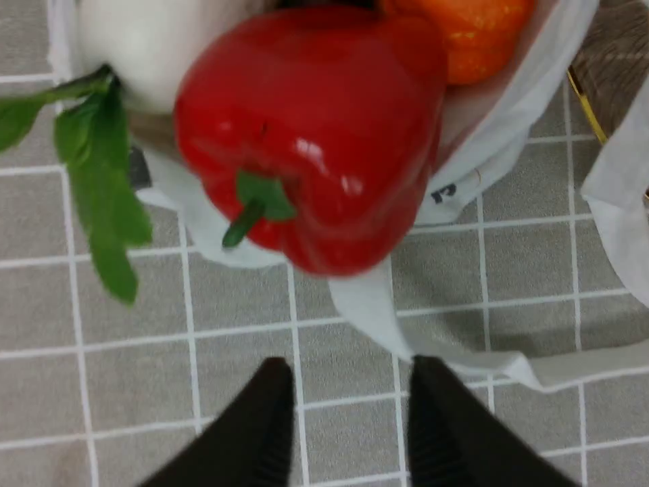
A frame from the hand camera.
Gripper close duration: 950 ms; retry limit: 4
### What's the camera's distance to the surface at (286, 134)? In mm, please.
Approximately 161 millimetres.

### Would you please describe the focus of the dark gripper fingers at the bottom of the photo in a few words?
Blurry and out of focus

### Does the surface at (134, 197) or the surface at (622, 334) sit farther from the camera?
My answer is the surface at (622, 334).

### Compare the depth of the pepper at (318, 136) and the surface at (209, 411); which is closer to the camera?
The nearer one is the pepper at (318, 136).

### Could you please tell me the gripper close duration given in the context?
The gripper close duration is 950 ms.

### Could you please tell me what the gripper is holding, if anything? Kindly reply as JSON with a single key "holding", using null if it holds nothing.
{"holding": null}

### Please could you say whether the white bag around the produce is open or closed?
Open at the top

